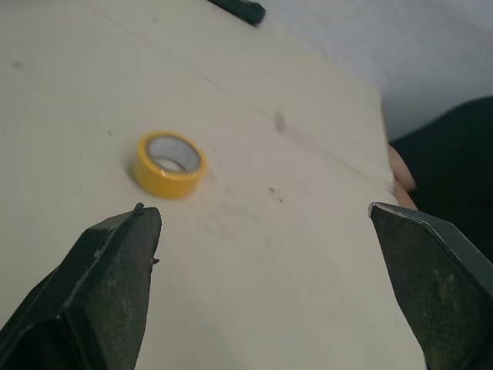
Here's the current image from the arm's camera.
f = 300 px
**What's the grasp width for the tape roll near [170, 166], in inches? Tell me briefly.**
About 1.7 in across.

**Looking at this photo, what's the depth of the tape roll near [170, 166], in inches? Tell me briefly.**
Around 8.0 in.

